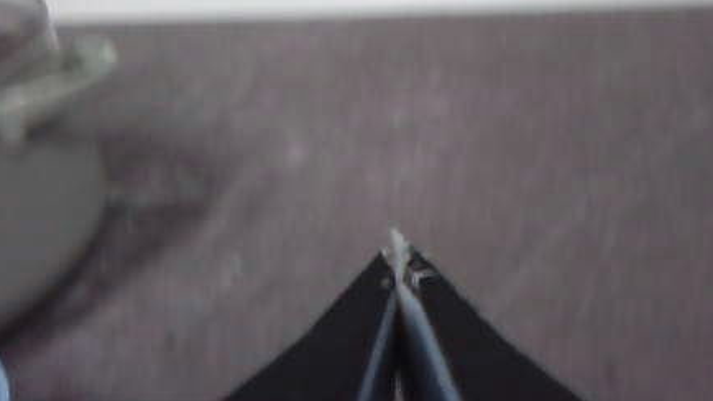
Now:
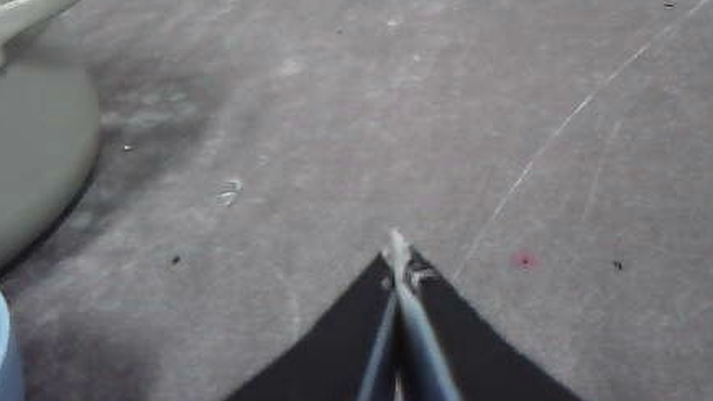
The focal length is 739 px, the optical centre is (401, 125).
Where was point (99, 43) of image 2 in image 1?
[110, 118]
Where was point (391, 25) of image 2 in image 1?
[396, 120]
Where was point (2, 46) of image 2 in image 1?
[27, 120]
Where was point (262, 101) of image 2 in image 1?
[266, 186]
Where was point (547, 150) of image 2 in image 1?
[544, 254]
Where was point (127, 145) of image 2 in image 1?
[130, 223]
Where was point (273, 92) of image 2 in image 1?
[277, 178]
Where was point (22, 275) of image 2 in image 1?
[17, 350]
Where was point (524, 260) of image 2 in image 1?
hidden
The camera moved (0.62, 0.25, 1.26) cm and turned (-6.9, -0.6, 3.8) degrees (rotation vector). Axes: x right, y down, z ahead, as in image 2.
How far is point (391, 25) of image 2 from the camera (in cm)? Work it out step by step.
Same point in image 1: (396, 120)
Lens distortion: small
Without the rotation = (396, 120) rotated by (6.9, 0.6, -3.8) degrees = (400, 31)
Disparity in x = 400 - 391 = 9 px, too small to triangulate
Depth by eye ≈ 52.6 cm
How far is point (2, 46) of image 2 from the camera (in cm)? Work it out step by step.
Same point in image 1: (27, 120)
Lens distortion: small
Without the rotation = (27, 120) rotated by (6.9, 0.6, -3.8) degrees = (32, 56)
Disparity in x = 32 - 2 = 30 px
Pixels from centre = 32 - 401 = -369 px
Depth = (focal length · move right - pixels from centre · move ahead) / disparity = (739 · 0.62 - (-369) · 1.26) / 30 = (458.18 - (-464.94)) / 30 = 923.12 / 30 = 30.8 cm
